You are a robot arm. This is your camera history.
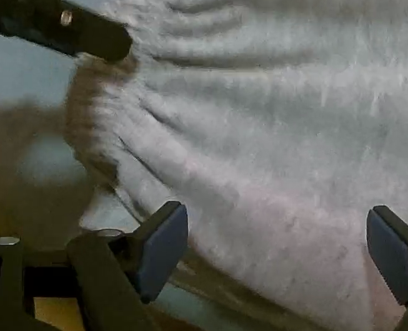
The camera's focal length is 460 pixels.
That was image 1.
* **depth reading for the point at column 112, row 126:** 19 centimetres
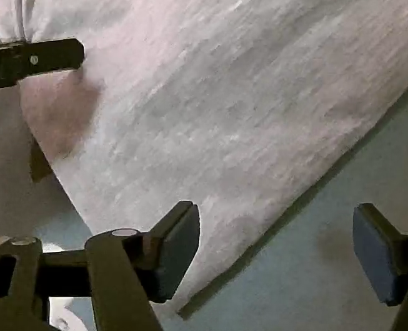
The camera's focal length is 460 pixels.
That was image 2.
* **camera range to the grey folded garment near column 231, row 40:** 21 centimetres
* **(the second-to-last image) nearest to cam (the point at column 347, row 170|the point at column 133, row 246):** The point at column 133, row 246
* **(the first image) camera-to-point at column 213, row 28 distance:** 19 centimetres
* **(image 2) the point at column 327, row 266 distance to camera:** 23 centimetres
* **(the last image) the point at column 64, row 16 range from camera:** 30 centimetres
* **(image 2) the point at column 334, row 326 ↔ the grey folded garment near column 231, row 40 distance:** 15 centimetres
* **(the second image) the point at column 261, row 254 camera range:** 24 centimetres
